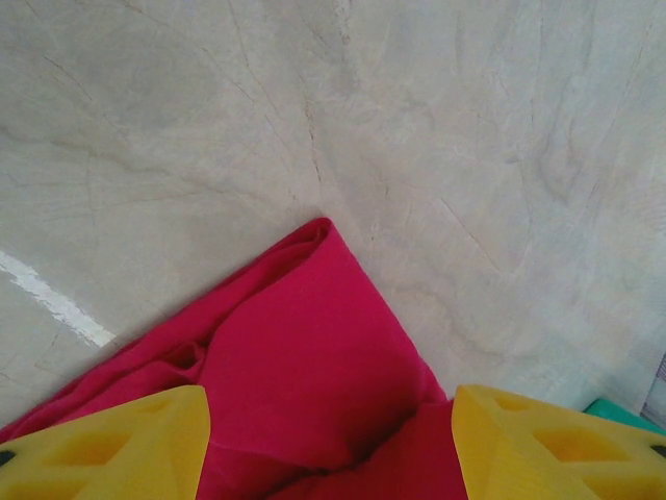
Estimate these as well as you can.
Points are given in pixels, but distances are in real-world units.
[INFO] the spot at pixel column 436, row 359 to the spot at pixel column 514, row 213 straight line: 5.1 in
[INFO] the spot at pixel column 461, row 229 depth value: 10.0 in
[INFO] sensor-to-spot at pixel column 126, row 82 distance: 5.3 in
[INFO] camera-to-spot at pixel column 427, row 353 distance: 12.3 in
